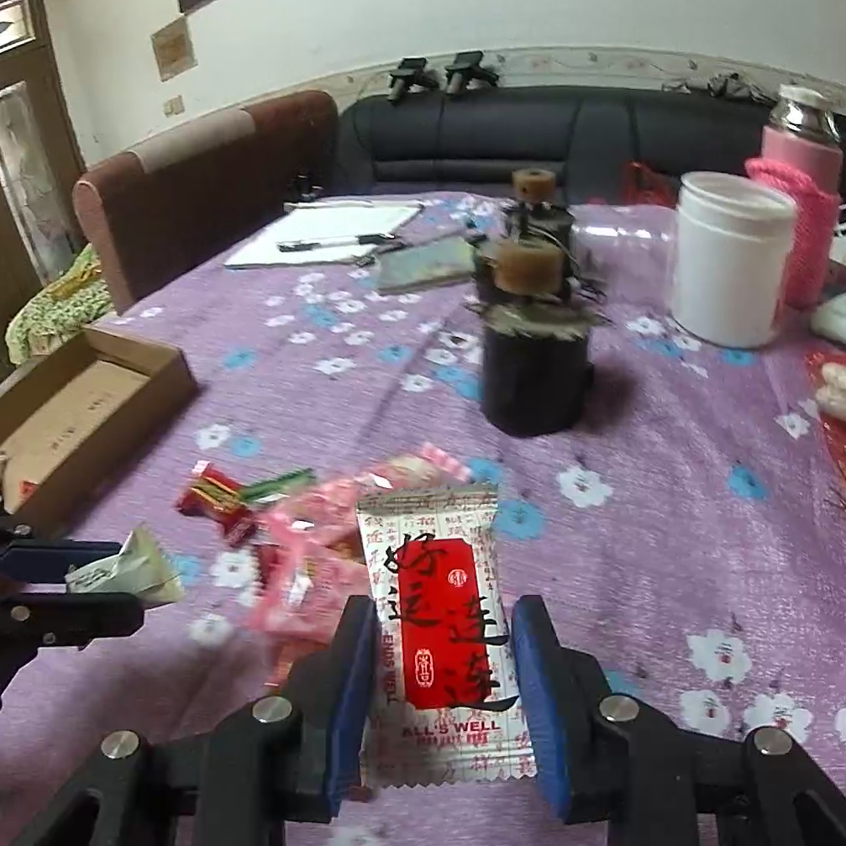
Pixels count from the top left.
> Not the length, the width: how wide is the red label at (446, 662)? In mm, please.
20 mm.
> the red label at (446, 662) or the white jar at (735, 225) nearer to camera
The red label.
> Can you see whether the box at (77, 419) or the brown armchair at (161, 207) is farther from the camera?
The brown armchair.
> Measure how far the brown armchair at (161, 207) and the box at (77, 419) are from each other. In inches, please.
46.5 in.
